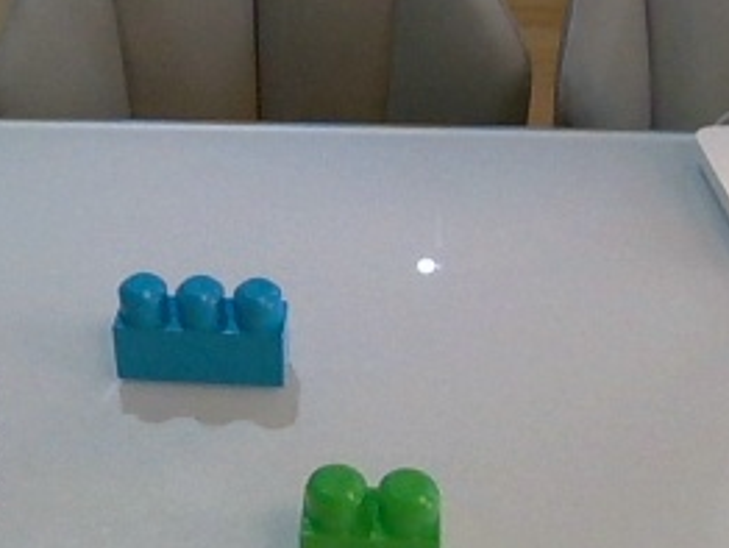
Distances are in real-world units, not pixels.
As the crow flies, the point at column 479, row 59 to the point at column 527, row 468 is 45 cm.
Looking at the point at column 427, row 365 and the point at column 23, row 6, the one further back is the point at column 23, row 6.
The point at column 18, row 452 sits 60 cm from the camera.
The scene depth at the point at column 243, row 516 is 57 cm.
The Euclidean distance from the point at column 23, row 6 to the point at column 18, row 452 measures 47 cm.
